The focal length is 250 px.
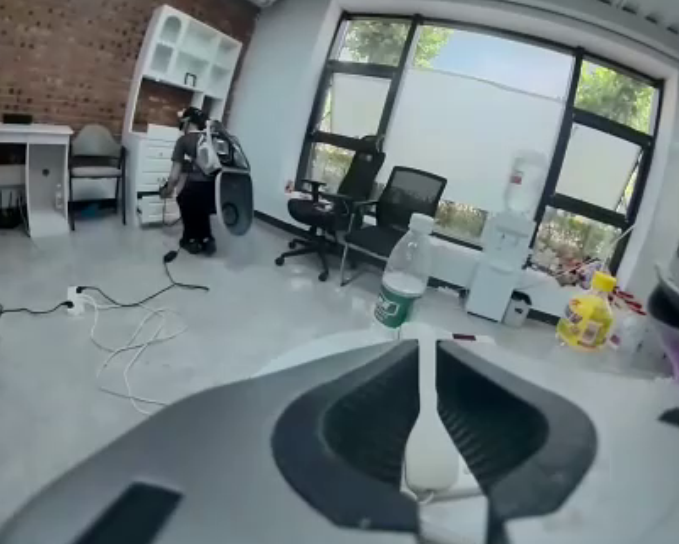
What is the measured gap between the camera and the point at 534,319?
5.986 feet

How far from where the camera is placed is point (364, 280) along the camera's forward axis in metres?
2.143

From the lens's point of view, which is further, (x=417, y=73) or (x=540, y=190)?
(x=417, y=73)

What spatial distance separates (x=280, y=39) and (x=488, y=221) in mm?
3108

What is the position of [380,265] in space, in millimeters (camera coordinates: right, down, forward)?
(370, -57, 2375)

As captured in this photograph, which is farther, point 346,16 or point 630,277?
point 346,16

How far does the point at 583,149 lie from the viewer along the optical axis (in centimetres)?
138.4

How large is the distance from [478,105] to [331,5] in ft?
6.532

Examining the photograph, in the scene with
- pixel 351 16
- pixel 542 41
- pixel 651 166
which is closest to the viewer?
pixel 651 166

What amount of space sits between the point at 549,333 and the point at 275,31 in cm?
428.6

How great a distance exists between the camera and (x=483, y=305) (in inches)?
69.76

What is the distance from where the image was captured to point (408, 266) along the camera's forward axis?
13.68 inches

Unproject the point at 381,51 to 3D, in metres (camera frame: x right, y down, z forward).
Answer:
(0.296, -2.308, 2.062)

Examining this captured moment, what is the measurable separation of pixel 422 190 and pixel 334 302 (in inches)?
41.80

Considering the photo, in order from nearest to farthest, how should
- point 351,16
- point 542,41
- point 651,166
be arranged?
point 651,166
point 542,41
point 351,16

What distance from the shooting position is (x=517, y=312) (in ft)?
5.474

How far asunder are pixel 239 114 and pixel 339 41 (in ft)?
4.853

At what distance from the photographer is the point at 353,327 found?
157.6cm

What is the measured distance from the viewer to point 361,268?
2.333 metres

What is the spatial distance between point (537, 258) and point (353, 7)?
3.336m

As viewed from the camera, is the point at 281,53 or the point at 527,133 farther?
the point at 281,53

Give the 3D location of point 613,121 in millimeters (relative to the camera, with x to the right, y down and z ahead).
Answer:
(2343, -1243, 1102)

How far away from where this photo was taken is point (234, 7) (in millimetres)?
2079
